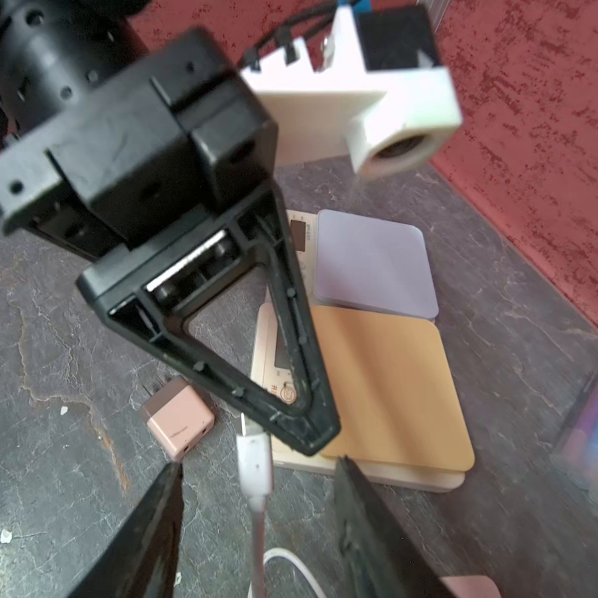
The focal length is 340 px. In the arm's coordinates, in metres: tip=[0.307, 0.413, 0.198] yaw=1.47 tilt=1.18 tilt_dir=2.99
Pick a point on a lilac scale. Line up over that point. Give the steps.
Lilac scale: at (371, 264)
Spot straight below the gripper: (251, 496)
Gap right in the picture ≈ 0.137 m
Gap up in the picture ≈ 0.231 m
Picture right, in the arm's axes = (cos(yaw), sin(yaw)) = (cos(1.47), sin(1.47)) = (0.101, 0.995)
Picture up, in the arm's axes = (-sin(yaw), cos(yaw)) = (-0.995, 0.101)
Move = gap right · picture right + gap up · picture up = 0.137 · (0.101, 0.995) + 0.231 · (-0.995, 0.101) = (-0.216, 0.160) m
New position = tip + move = (0.307, 0.413) + (-0.216, 0.160) = (0.091, 0.573) m
Distance to move = √((-0.216)² + 0.160²) = 0.269 m
Lined up before moving (within 0.02 m)? 0.269 ≥ 0.02, so no
